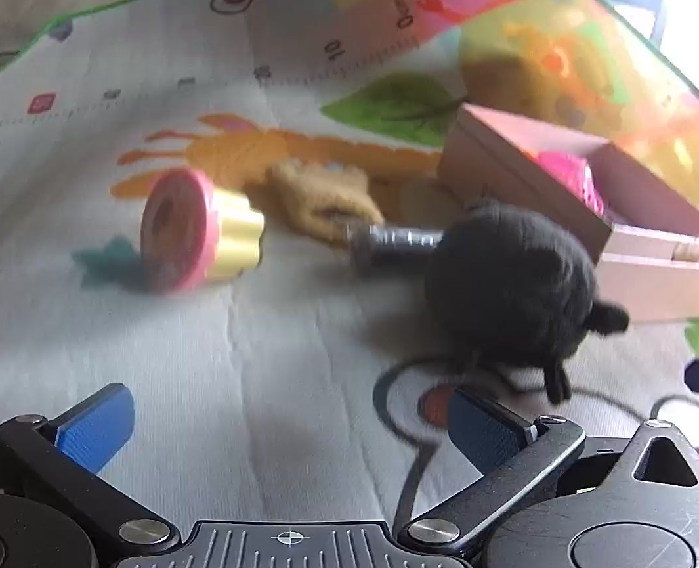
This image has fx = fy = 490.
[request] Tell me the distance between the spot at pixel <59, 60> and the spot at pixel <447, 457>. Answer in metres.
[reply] 0.741 meters
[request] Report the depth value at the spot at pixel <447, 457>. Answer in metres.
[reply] 0.180 meters
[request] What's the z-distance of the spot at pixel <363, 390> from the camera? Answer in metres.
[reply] 0.198 meters
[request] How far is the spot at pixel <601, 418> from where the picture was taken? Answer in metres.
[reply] 0.217 meters
